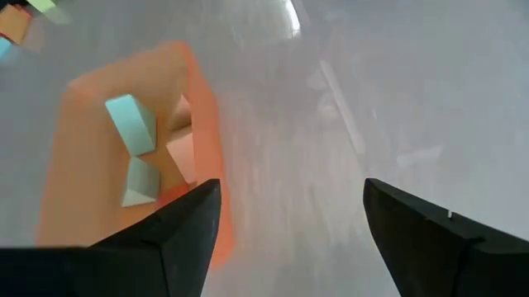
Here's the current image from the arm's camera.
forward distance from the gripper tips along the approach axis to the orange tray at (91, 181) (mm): 115
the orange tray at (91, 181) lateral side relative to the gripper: left
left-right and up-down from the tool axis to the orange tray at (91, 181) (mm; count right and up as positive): (-162, -54)
